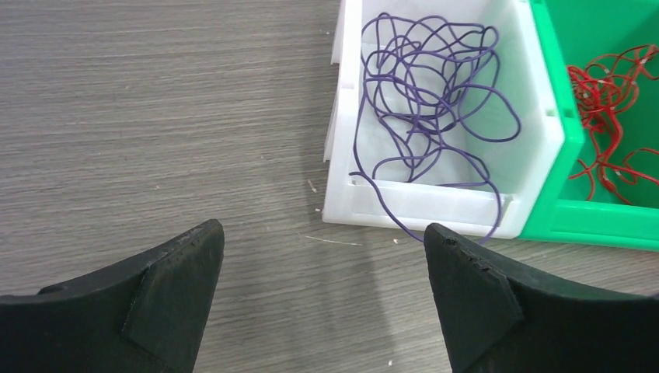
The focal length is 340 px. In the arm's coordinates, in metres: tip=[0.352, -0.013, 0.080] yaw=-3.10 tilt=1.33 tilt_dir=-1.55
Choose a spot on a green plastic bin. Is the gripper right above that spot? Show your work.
Green plastic bin: at (589, 29)
Spot straight below the gripper: (313, 264)
Error right in the image ~ 0.208 m
Error up in the image ~ 0.175 m
Image right, in the arm's axes = (cos(yaw), sin(yaw)) = (cos(-3.10), sin(-3.10)) = (-0.999, -0.042)
Image up, in the arm's axes = (-sin(yaw), cos(yaw)) = (0.042, -0.999)
Move = error right * image right + error up * image up = 0.208 * (-0.999, -0.042) + 0.175 * (0.042, -0.999) = (-0.200, -0.184) m
Goal = tip + move = (0.352, -0.013) + (-0.200, -0.184) = (0.152, -0.197) m
Length of the move = sqrt((-0.200)**2 + (-0.184)**2) = 0.272 m
Lined up (within 0.02 m)? 0.272 >= 0.02, so no
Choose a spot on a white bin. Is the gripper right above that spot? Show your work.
White bin: at (517, 159)
Spot straight below the gripper: (313, 264)
Error right in the image ~ 0.113 m
Error up in the image ~ 0.049 m
Image right, in the arm's axes = (cos(yaw), sin(yaw)) = (cos(-3.10), sin(-3.10)) = (-0.999, -0.042)
Image up, in the arm's axes = (-sin(yaw), cos(yaw)) = (0.042, -0.999)
Move = error right * image right + error up * image up = 0.113 * (-0.999, -0.042) + 0.049 * (0.042, -0.999) = (-0.111, -0.054) m
Goal = tip + move = (0.352, -0.013) + (-0.111, -0.054) = (0.241, -0.067) m
Length of the move = sqrt((-0.111)**2 + (-0.054)**2) = 0.123 m
Lined up (within 0.02 m)? 0.123 >= 0.02, so no
